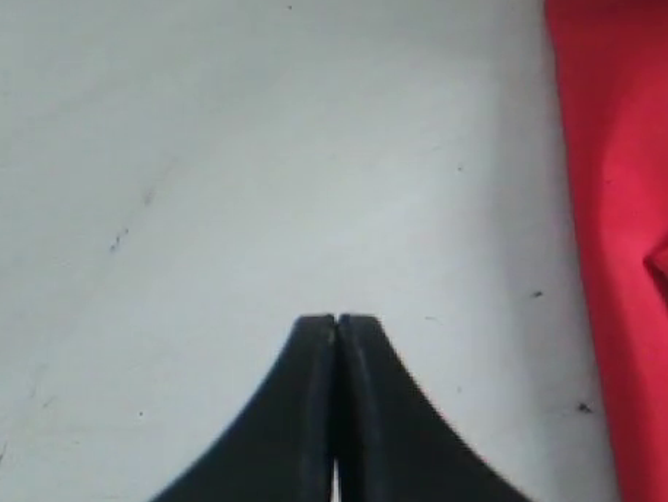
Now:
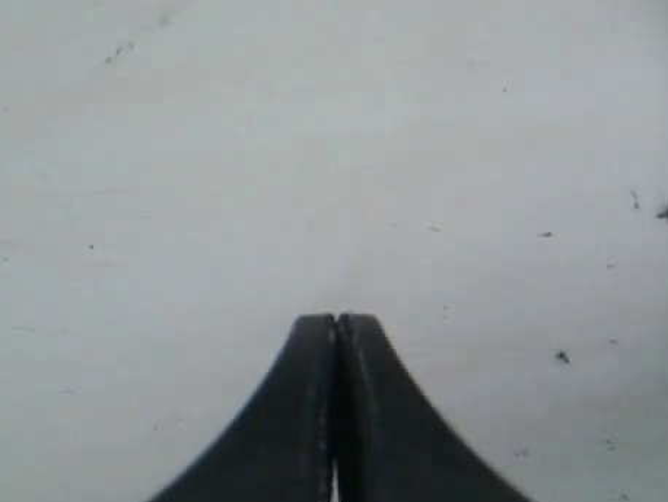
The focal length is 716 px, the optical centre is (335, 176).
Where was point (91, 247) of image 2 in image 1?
[140, 413]
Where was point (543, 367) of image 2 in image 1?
[565, 424]
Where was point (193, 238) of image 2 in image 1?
[220, 384]
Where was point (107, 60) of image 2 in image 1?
[111, 248]
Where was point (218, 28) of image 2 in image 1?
[192, 191]
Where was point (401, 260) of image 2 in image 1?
[406, 356]
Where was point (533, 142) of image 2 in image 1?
[499, 211]
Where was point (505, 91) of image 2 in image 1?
[460, 170]
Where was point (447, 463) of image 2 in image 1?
on the gripper
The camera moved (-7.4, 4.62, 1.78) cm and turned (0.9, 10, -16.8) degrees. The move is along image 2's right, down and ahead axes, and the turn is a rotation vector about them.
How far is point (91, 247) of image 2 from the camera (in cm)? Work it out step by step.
In image 1: (140, 413)
Lens distortion: small
Without the rotation = (140, 413) rotated by (-0.9, -10, 16.8) degrees = (-71, 353)
Disparity in x = -71 - 91 = -162 px
Pixels from centre = -71 - 335 = -406 px
Depth = (focal length * move right - pixels from centre * move ahead) / disparity = (716 * (-7.4) - (-406) * 1.78) / (-162) = (-5298.4 - (-722.68)) / (-162) = -4575.72 / (-162) = 28.2 cm
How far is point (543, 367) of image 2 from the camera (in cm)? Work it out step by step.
In image 1: (565, 424)
Lens distortion: small
Without the rotation = (565, 424) rotated by (-0.9, -10, 16.8) degrees = (356, 466)
Disparity in x = 356 - 543 = -187 px
Pixels from centre = 356 - 335 = 21 px
Depth = (focal length * move right - pixels from centre * move ahead) / disparity = (716 * (-7.4) - 21 * 1.78) / (-187) = (-5298.4 - 37.38) / (-187) = -5335.78 / (-187) = 28.5 cm
